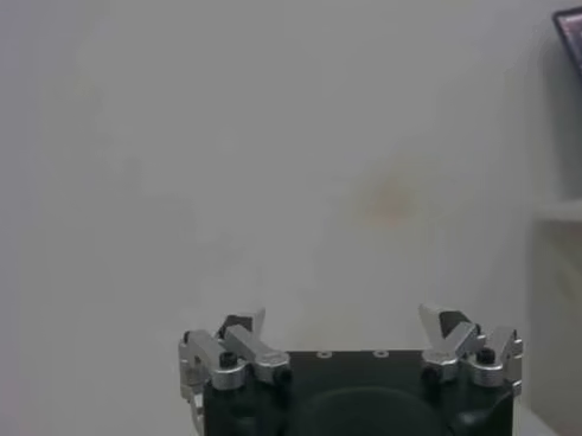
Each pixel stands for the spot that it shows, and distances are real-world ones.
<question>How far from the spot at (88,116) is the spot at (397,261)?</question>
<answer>Somewhere around 45.0 centimeters.</answer>
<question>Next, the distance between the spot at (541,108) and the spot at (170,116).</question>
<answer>About 50.5 centimeters.</answer>
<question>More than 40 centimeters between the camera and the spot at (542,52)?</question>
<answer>Yes.</answer>
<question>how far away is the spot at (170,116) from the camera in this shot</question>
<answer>Estimated at 52.9 centimeters.</answer>
